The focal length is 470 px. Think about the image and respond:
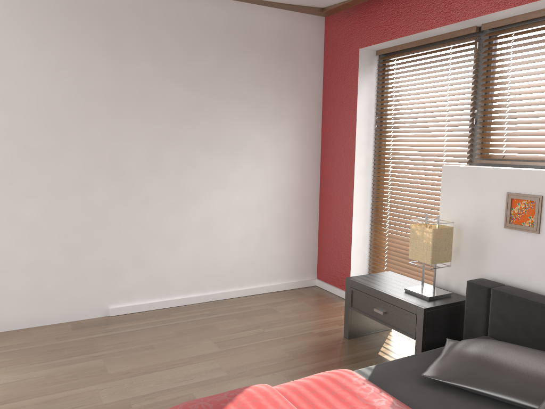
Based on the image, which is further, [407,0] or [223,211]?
[223,211]

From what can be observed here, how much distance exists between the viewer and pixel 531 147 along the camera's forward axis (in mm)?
2773

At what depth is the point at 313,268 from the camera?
447cm

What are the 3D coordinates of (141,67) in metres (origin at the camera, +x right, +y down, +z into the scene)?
(-0.97, -1.02, 3.50)

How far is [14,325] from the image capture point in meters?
3.28

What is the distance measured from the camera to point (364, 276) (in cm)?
325

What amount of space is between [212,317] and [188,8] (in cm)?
237

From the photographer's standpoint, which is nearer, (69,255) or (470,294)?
(470,294)

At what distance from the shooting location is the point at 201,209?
12.6ft

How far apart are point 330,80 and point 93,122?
2.03 metres

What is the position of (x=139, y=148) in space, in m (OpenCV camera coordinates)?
(-1.00, -0.42, 3.56)

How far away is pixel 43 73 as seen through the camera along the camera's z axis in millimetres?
3190

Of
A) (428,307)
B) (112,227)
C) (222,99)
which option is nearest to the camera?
(428,307)

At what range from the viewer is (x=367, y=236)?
4093 mm

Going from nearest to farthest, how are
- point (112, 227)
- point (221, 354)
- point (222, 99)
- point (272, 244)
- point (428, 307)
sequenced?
point (428, 307)
point (221, 354)
point (112, 227)
point (222, 99)
point (272, 244)

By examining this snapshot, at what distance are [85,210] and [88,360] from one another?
1099mm

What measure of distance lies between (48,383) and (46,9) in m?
2.37

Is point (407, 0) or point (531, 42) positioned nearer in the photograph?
point (531, 42)

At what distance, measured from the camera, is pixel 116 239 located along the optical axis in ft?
11.6

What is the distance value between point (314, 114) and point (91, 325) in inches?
99.9

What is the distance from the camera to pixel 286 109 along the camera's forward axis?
413cm

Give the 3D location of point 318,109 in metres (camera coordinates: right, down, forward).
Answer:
(0.41, -0.86, 4.29)

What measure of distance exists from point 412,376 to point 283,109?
2.64m
